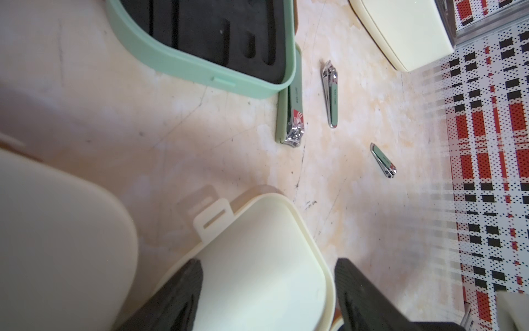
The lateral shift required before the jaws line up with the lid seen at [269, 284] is 0.2 centimetres to the right.
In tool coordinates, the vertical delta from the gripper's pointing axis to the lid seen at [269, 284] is 3.5 centimetres down.
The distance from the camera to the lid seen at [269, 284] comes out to 12.4 centimetres.
